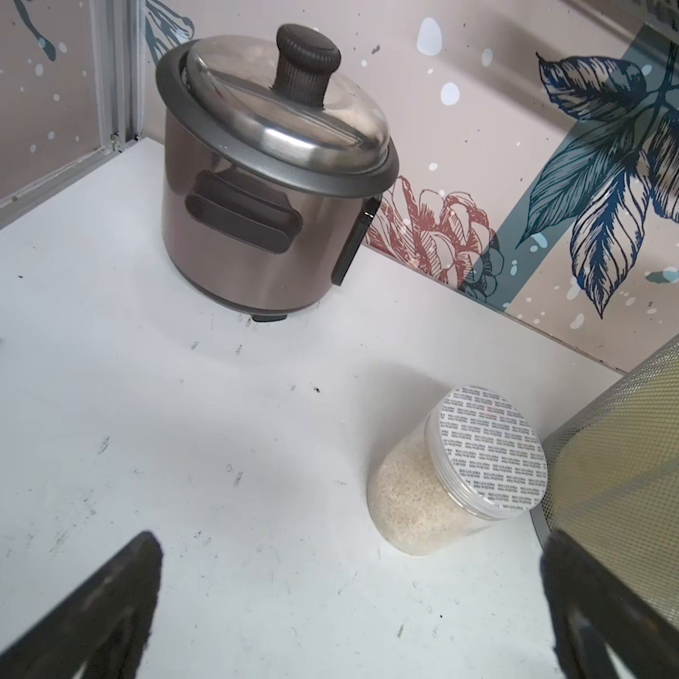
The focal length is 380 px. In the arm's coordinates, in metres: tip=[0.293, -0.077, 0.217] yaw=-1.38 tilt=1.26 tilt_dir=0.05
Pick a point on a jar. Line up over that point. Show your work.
Jar: at (461, 477)
Where the gripper would land: (213, 650)
Error right in the image ≈ 0.111 m
Error up in the image ≈ 0.070 m
Image right, in the arm's axes = (cos(yaw), sin(yaw)) = (cos(-1.38), sin(-1.38)) = (0.190, -0.982)
Image up, in the arm's axes = (-sin(yaw), cos(yaw)) = (0.982, 0.190)
Move = error right × image right + error up × image up = 0.111 × (0.190, -0.982) + 0.070 × (0.982, 0.190) = (0.090, -0.096) m
New position = tip + move = (0.293, -0.077) + (0.090, -0.096) = (0.383, -0.173) m
Length of the move = √(0.090² + (-0.096)²) = 0.132 m
Lined up before the move (within 0.02 m)? 0.132 ≥ 0.02, so no
